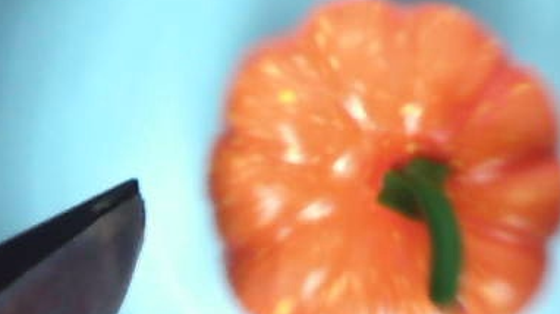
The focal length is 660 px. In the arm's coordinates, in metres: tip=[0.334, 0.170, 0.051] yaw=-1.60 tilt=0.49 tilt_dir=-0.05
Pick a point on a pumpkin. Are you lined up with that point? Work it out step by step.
Pumpkin: at (389, 176)
Where the gripper would land: (377, 198)
Offset right in the picture ≈ 0.002 m
Offset up in the picture ≈ 0.005 m
Picture right, in the arm's axes = (cos(yaw), sin(yaw)) = (cos(-1.60), sin(-1.60)) = (-0.029, -1.000)
Picture up, in the arm's axes = (-sin(yaw), cos(yaw)) = (1.000, -0.029)
Move = offset right × picture right + offset up × picture up = 0.002 × (-0.029, -1.000) + 0.005 × (1.000, -0.029) = (0.005, -0.002) m
New position = tip + move = (0.334, 0.170) + (0.005, -0.002) = (0.339, 0.168) m
Length of the move = √(0.005² + (-0.002)²) = 0.005 m
Lined up (within 0.02 m)? 0.005 < 0.02, so yes
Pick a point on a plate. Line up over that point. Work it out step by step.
Plate: at (119, 13)
Where the gripper would land: (377, 198)
Offset right in the picture ≈ -0.067 m
Offset up in the picture ≈ 0.043 m
Picture right, in the arm's axes = (cos(yaw), sin(yaw)) = (cos(-1.60), sin(-1.60)) = (-0.029, -1.000)
Picture up, in the arm's axes = (-sin(yaw), cos(yaw)) = (1.000, -0.029)
Move = offset right × picture right + offset up × picture up = -0.067 × (-0.029, -1.000) + 0.043 × (1.000, -0.029) = (0.045, 0.066) m
New position = tip + move = (0.334, 0.170) + (0.045, 0.066) = (0.379, 0.236) m
Length of the move = √(0.045² + 0.066²) = 0.080 m
Lined up to begin with (within 0.02 m)? 0.080 ≥ 0.02, so no
